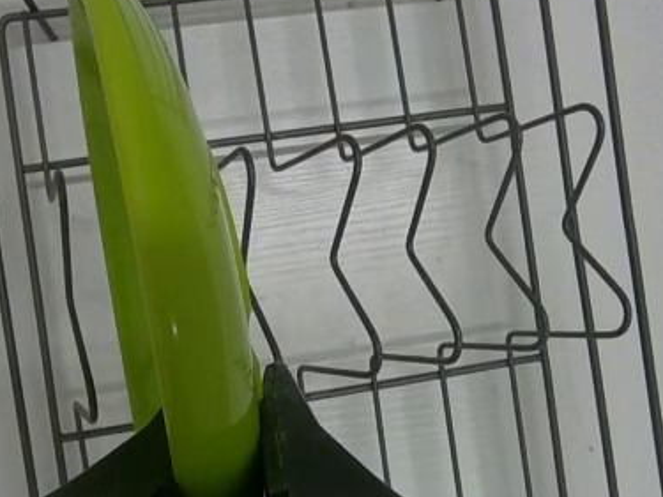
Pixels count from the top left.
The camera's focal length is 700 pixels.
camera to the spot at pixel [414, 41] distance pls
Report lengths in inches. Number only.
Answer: 13.0
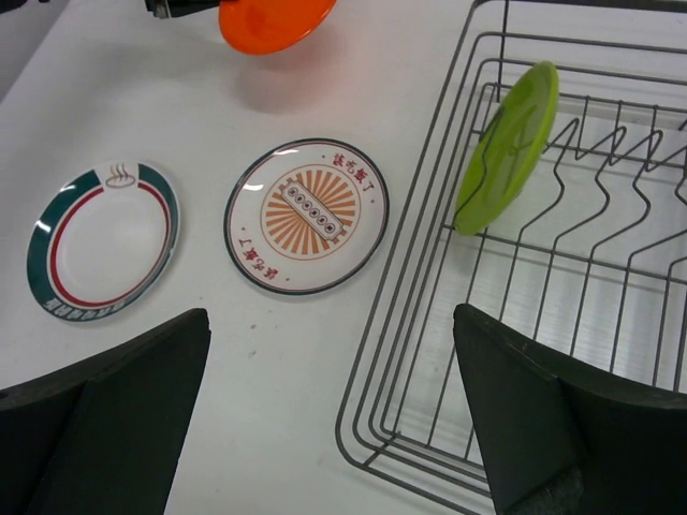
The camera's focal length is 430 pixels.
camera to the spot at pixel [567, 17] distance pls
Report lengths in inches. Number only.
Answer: 18.9
